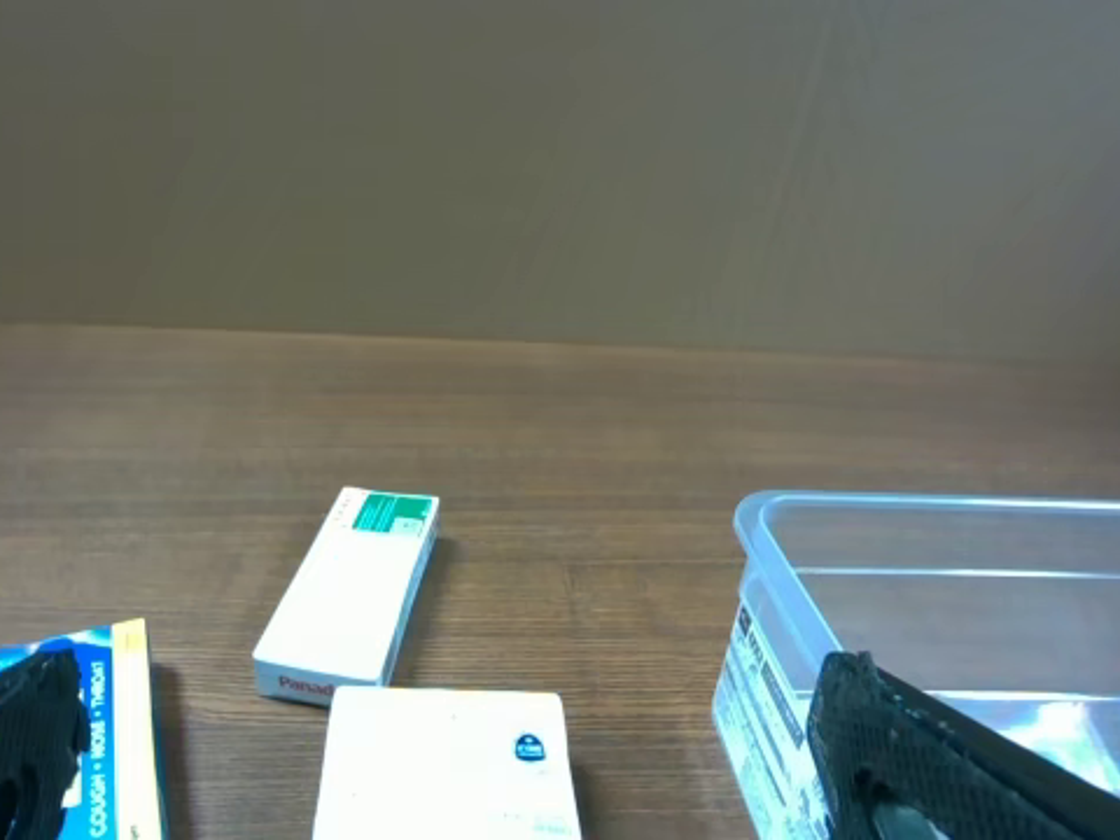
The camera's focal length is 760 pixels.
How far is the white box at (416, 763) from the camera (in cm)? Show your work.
True span ~ 7.8 cm
Edges: (323, 763), (568, 763)
Span in pixels = 568 - 323 = 245 px
Depth = focal length * true span / span in pixels = 760 * 7.8 / 245 = 24.2 cm
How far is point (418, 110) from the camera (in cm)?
53.5
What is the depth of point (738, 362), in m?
0.619
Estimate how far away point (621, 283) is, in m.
0.603
